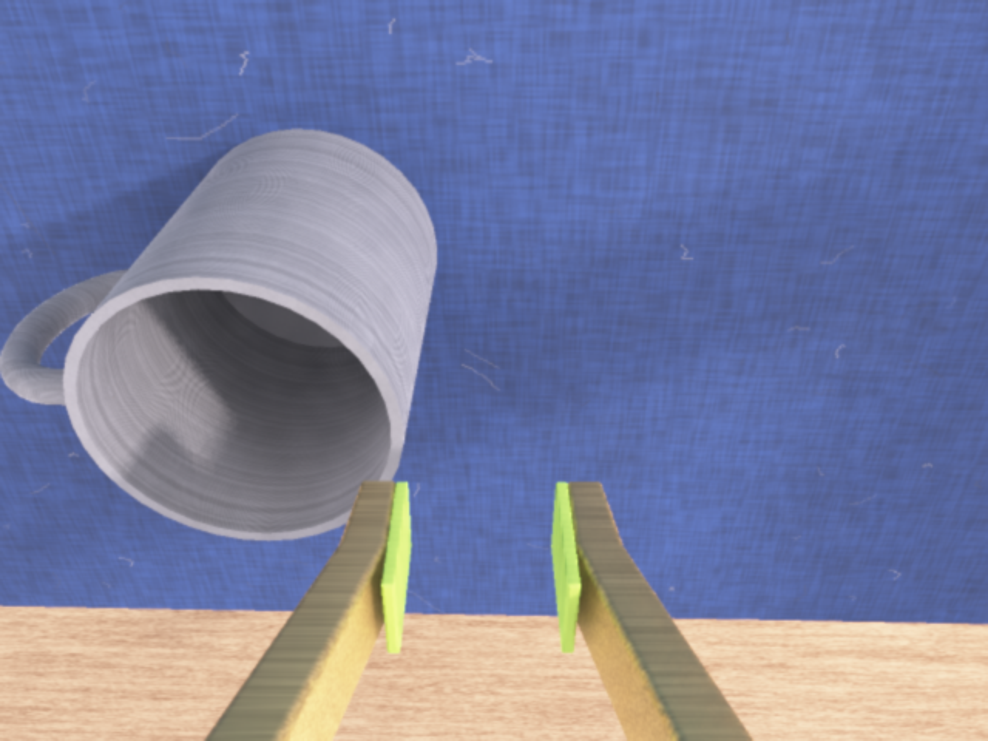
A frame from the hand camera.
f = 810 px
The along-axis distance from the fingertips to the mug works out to 10.4cm.
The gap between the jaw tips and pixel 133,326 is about 12.1cm.
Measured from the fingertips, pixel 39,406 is 23.7cm away.
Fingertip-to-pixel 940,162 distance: 19.3cm.
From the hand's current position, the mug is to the left.
